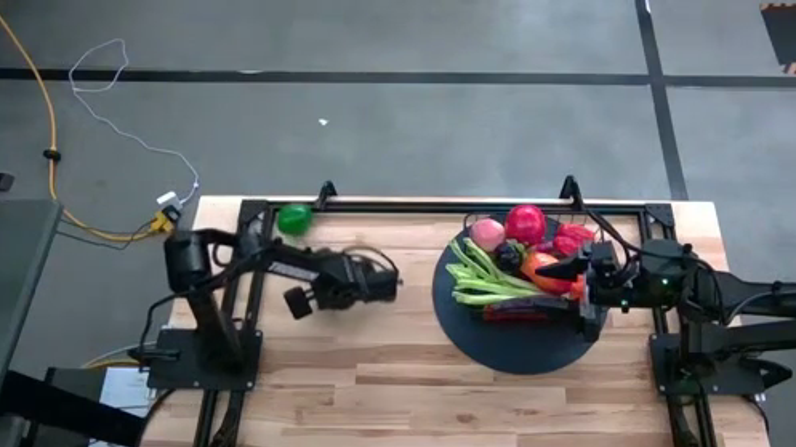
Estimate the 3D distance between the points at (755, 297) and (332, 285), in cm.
65.5
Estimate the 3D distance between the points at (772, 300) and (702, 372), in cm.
24.7
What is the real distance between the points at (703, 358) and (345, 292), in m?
0.639
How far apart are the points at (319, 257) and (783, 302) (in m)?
0.704
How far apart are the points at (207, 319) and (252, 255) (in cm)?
17.8
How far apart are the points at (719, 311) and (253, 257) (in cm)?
67.9
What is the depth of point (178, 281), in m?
0.689
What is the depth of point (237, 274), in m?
0.734
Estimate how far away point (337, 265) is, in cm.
86.5
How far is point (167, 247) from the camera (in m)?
0.709
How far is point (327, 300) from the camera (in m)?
0.915
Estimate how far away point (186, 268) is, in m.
0.687
